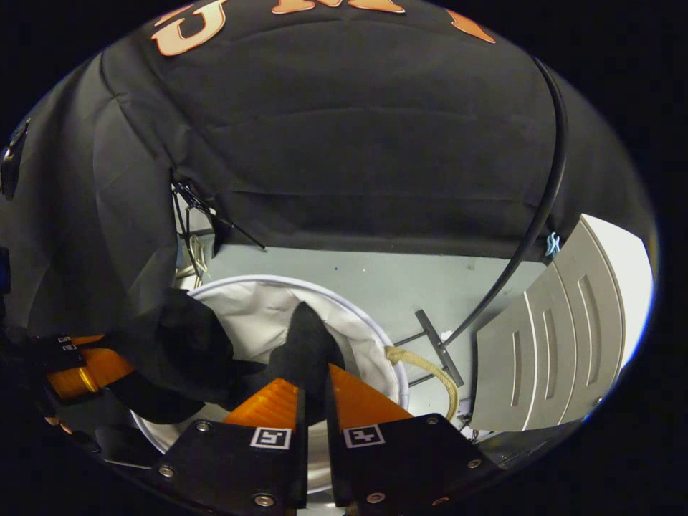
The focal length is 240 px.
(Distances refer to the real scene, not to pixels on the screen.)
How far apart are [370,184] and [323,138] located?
0.777ft

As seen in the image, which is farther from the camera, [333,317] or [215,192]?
[215,192]

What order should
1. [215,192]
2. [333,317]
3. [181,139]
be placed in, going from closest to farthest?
[333,317], [181,139], [215,192]

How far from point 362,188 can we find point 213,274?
0.780 meters

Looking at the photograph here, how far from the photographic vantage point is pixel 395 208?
81.1 cm

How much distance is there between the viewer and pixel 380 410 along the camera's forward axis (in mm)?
83

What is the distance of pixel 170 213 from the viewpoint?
2.324 feet

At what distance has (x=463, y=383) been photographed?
23.68 inches

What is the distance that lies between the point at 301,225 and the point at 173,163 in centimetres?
61.4

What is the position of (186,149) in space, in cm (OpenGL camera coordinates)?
(-56.7, 47.9, -61.3)

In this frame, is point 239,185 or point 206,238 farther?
point 206,238

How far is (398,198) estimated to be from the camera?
77.5 cm

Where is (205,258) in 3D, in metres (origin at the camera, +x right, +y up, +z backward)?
(-0.684, 0.002, -0.986)

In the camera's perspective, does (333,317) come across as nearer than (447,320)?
Yes

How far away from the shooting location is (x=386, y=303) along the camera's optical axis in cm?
83.1

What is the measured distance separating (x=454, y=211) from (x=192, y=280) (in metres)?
1.176

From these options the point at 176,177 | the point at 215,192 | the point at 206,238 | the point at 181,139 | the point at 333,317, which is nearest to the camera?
the point at 333,317

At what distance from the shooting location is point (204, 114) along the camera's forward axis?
52.4cm

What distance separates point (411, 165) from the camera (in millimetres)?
667

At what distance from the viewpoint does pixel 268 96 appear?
491 mm

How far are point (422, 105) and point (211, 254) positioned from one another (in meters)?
1.141

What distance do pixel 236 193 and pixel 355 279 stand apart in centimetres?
62.1

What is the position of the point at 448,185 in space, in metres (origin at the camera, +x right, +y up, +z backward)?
(0.375, 0.282, -0.703)
